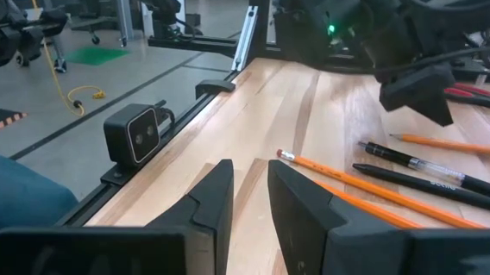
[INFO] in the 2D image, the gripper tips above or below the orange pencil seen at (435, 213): above
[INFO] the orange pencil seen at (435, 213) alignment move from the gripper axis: right 0.158 m, down 0.091 m
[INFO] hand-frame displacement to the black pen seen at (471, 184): right 0.212 m, down 0.085 m, forward 0.119 m
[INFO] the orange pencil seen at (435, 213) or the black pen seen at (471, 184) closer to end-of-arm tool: orange pencil
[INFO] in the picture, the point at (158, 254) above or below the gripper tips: below
